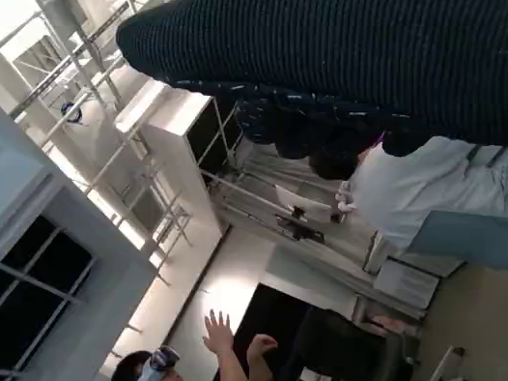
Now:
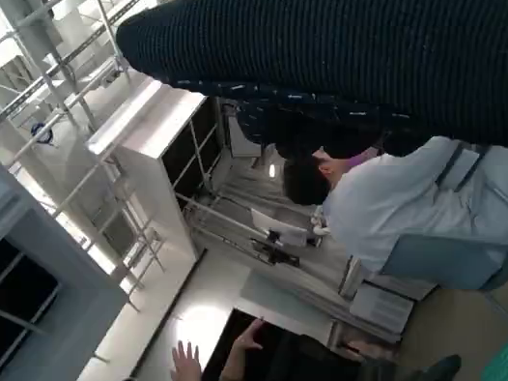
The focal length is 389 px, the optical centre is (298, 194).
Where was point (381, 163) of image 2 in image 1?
hidden
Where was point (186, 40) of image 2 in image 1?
on the gripper
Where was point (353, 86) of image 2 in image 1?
on the gripper
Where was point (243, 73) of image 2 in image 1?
on the gripper
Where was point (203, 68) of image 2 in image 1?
on the gripper
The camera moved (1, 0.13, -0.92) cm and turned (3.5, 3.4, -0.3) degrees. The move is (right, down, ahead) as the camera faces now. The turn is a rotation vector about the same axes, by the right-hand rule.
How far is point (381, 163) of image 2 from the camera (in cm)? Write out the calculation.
Same point in image 1: hidden, so can't triangulate
Depth by eye ≈ 105.1 cm
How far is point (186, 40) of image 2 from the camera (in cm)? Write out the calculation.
Same point in image 1: it moves with the camera, so can't triangulate
Depth by eye ≈ 7.9 cm
